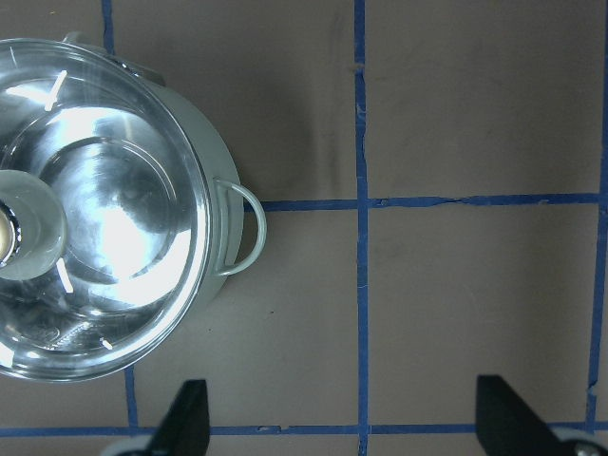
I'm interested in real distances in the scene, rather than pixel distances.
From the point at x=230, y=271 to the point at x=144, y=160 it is 0.142m.
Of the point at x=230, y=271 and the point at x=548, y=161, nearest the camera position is the point at x=230, y=271.
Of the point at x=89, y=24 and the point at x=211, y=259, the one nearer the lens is the point at x=211, y=259.
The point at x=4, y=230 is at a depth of 0.244m.
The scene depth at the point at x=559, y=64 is 0.414m.
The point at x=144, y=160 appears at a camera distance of 0.388m.
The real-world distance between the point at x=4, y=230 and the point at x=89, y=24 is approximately 0.267m.
